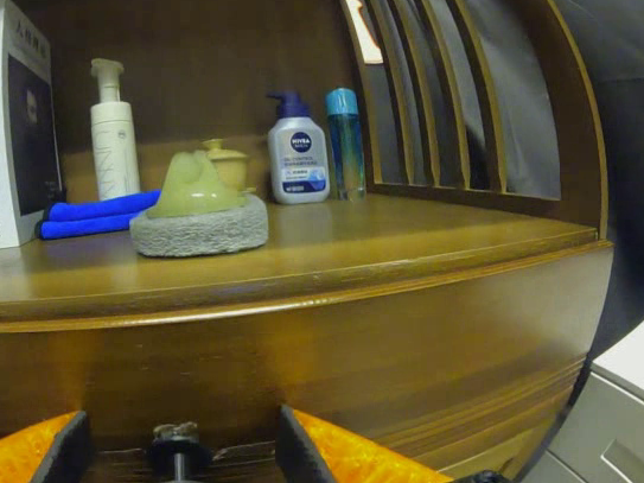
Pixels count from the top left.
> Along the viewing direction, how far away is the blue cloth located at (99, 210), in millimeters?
277 millimeters
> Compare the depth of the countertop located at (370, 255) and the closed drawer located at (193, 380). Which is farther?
The countertop
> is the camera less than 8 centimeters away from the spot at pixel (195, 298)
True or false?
False
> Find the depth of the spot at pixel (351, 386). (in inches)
6.0 inches
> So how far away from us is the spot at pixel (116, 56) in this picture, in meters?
0.391 meters
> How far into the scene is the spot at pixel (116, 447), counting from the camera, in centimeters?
12.0 centimeters
